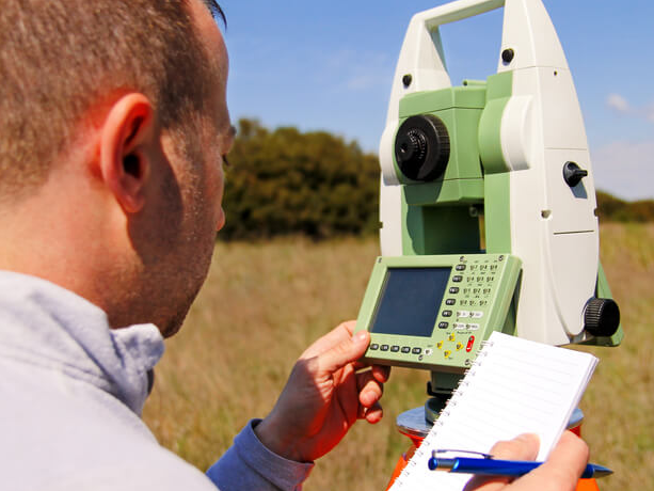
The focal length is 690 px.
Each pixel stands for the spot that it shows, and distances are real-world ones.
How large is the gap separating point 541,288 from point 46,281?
1070 mm

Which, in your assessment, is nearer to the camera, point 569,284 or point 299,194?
point 569,284

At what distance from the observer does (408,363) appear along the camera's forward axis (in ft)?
5.00

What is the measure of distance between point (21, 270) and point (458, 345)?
91cm

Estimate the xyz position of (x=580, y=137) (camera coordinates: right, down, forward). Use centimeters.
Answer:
(61, -26, 163)

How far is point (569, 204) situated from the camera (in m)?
1.57

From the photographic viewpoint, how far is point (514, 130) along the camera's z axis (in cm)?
153

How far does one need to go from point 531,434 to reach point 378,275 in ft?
2.57

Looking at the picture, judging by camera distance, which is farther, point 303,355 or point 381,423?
point 381,423

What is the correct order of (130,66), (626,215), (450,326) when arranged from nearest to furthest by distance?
(130,66) → (450,326) → (626,215)

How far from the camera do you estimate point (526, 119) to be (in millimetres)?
1528

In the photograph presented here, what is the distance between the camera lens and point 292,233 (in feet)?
60.8

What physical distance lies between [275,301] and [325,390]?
5932 mm

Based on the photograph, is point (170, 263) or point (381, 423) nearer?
point (170, 263)

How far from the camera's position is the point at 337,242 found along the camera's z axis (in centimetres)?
1534

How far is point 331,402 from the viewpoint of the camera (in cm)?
163

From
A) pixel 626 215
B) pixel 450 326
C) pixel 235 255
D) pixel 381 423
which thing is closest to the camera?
pixel 450 326

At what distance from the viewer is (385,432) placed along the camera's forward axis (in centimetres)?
414

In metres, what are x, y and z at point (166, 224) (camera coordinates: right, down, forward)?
(-0.23, -0.03, 0.98)

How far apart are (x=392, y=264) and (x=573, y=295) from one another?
1.45 ft

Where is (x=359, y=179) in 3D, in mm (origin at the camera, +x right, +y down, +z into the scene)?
(933, -1892, 19907)

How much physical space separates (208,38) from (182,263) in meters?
0.35

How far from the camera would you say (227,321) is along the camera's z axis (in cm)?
670
